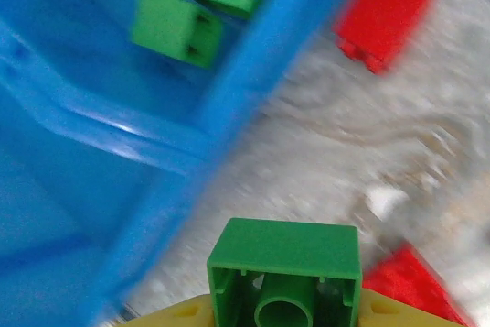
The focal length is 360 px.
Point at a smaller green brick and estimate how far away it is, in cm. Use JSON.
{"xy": [174, 27], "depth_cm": 20.4}
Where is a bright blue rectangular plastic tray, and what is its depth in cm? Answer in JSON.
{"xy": [106, 134], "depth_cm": 15.3}
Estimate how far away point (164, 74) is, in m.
0.220
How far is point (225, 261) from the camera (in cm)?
7.4
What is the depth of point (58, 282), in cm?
24.0
